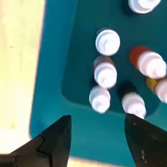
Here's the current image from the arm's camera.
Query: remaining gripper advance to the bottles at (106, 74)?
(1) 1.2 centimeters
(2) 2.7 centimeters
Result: (2)
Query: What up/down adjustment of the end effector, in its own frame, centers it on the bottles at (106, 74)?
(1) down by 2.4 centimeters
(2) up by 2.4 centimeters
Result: (2)
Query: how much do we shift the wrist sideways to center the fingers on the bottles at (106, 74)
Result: right by 0.9 centimeters
